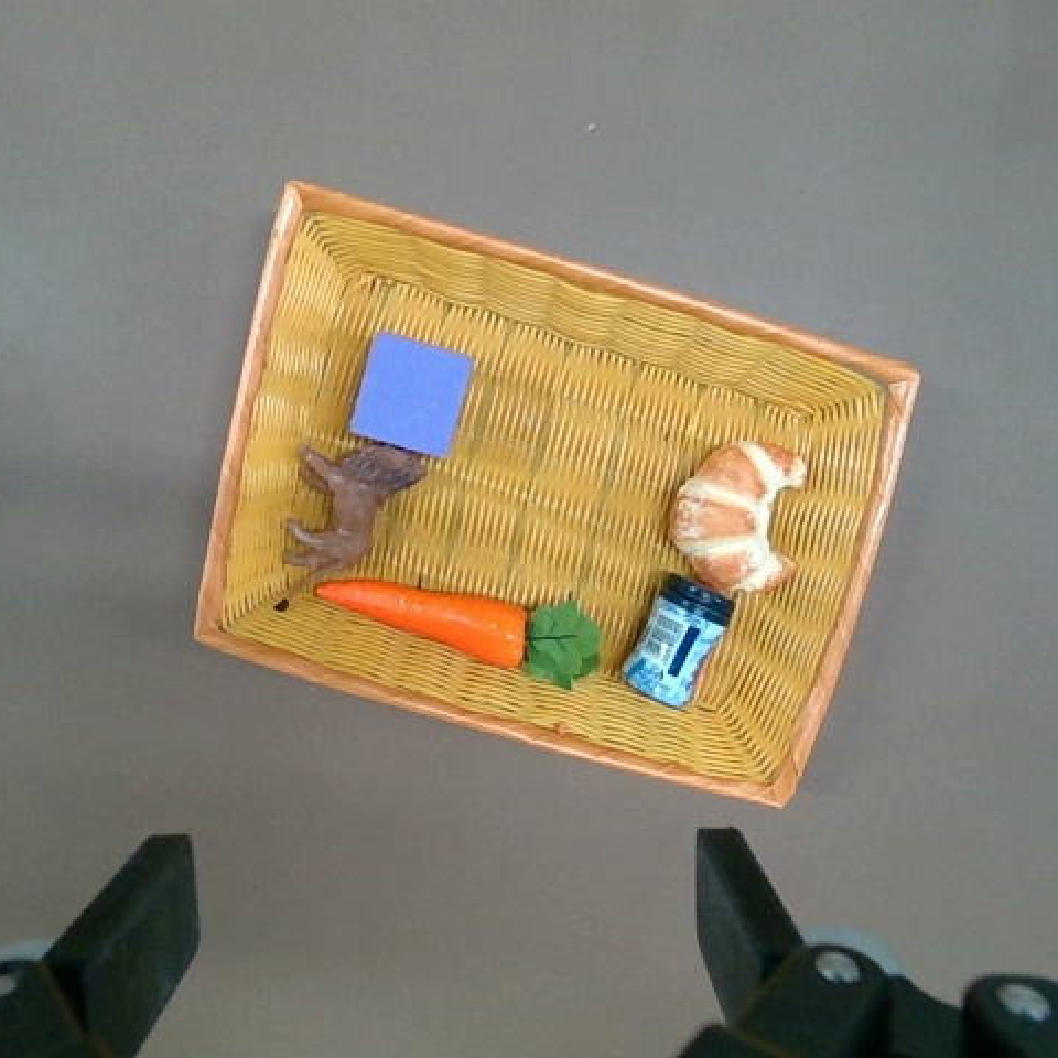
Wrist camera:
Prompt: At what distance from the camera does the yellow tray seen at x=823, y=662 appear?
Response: 53.0cm

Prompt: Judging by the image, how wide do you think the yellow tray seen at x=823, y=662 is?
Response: 39.5cm

